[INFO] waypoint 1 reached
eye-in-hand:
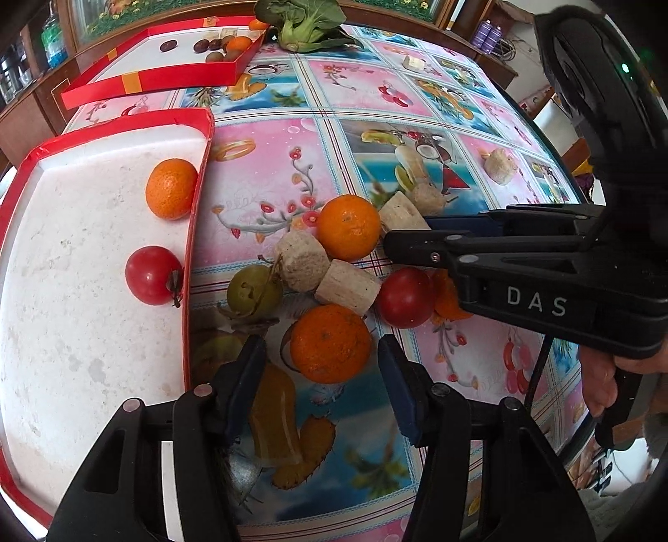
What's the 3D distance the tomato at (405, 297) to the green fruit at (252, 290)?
distance from the tomato at (405, 297) to the green fruit at (252, 290) is roughly 7 cm
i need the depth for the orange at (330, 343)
The scene depth at the orange at (330, 343) is 10 cm.
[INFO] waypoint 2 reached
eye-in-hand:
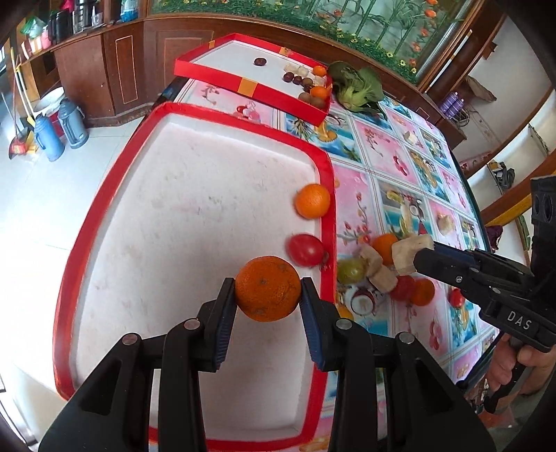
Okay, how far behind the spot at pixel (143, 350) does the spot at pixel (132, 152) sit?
Compared with the spot at pixel (143, 350), the spot at pixel (132, 152) is farther from the lens by 10 cm.
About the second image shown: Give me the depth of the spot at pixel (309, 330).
The depth of the spot at pixel (309, 330) is 9 cm.
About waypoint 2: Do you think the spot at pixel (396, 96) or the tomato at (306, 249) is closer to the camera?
Comparing the spot at pixel (396, 96) with the tomato at (306, 249), the nearer to the camera is the tomato at (306, 249).
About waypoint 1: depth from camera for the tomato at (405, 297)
The camera is separated from the tomato at (405, 297) by 12 cm.
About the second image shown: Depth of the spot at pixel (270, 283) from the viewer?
From the lens, the spot at pixel (270, 283) is about 10 cm away.
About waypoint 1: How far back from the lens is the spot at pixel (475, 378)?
The depth of the spot at pixel (475, 378) is 14 cm.
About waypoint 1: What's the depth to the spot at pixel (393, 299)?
The distance between the camera and the spot at pixel (393, 299) comes out to 12 cm.
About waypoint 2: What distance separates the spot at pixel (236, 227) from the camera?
The spot at pixel (236, 227) has a depth from the camera of 19 cm.
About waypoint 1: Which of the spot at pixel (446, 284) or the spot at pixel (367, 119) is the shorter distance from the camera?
Of the spot at pixel (446, 284) and the spot at pixel (367, 119), nearest the camera position is the spot at pixel (446, 284).
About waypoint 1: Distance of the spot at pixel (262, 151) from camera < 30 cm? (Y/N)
Y
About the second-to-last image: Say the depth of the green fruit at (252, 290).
The image puts the green fruit at (252, 290) at a depth of 11 cm.
